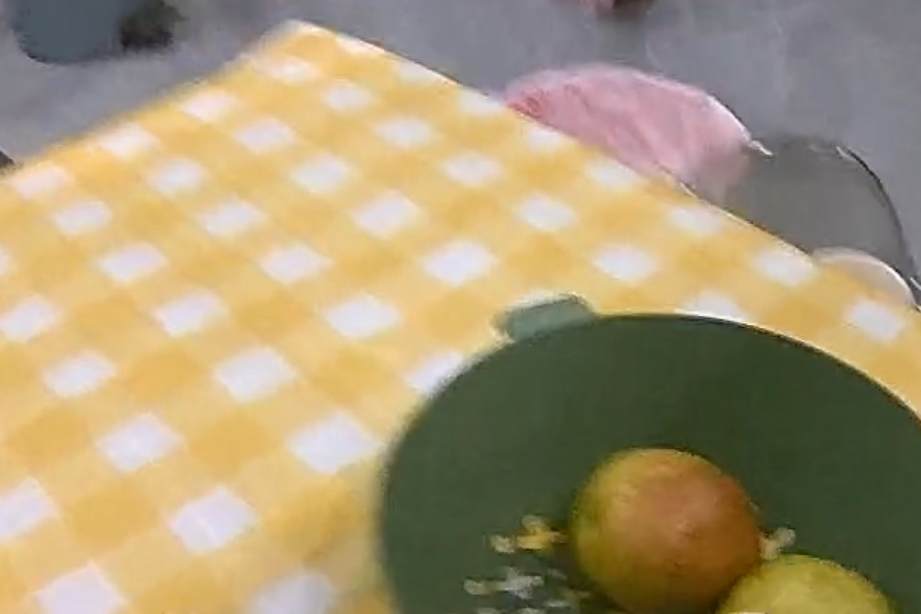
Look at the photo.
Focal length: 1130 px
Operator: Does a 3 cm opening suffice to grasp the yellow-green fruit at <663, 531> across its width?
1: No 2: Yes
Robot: 1: No
